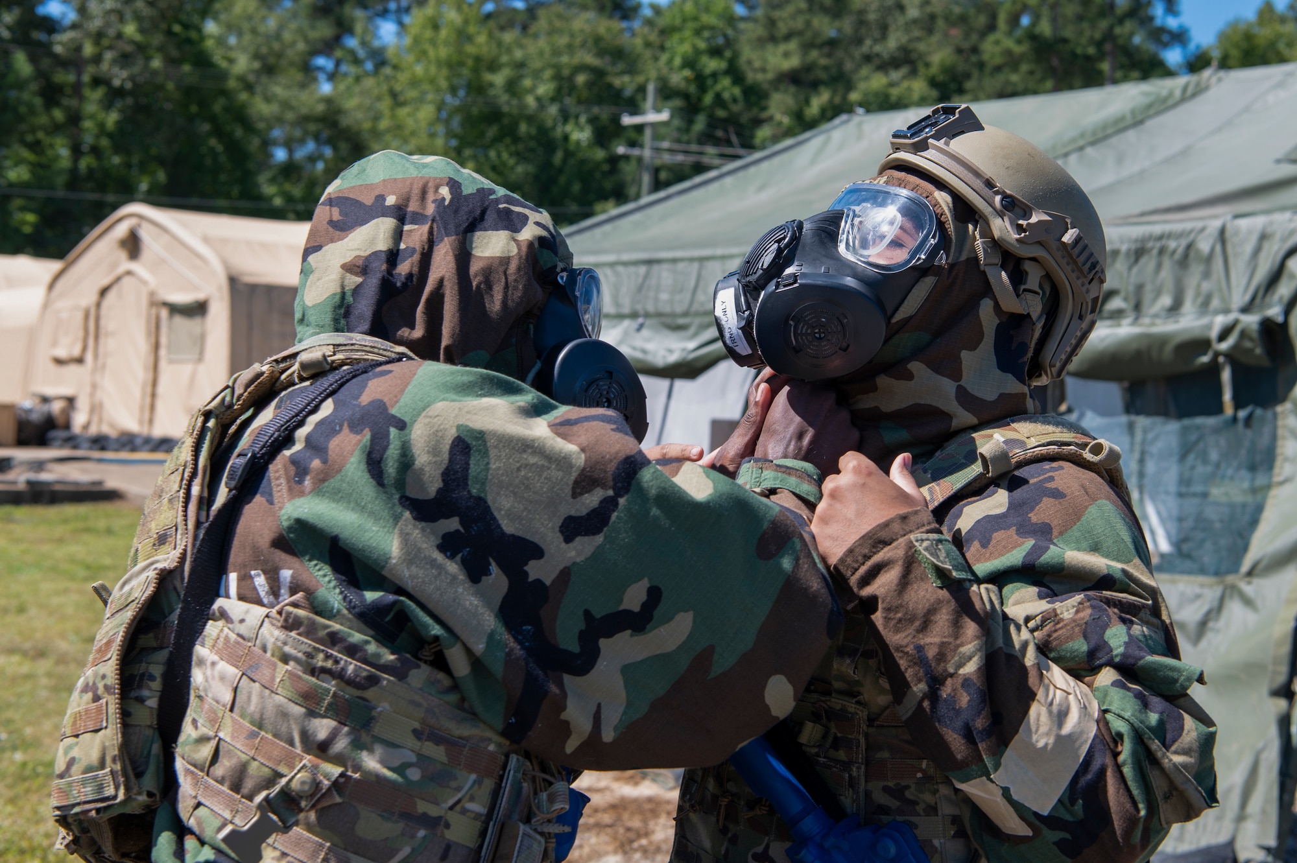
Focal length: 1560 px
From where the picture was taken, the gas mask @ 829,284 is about 4.2 ft away.
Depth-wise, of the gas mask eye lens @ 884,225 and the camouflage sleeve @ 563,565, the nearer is the camouflage sleeve.
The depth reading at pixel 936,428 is 4.3 ft.
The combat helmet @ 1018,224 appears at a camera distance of 4.2 ft.
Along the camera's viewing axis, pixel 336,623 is 3.5 ft out.
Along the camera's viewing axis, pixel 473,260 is 4.1 ft out.
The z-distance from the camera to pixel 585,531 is 3.5 ft.
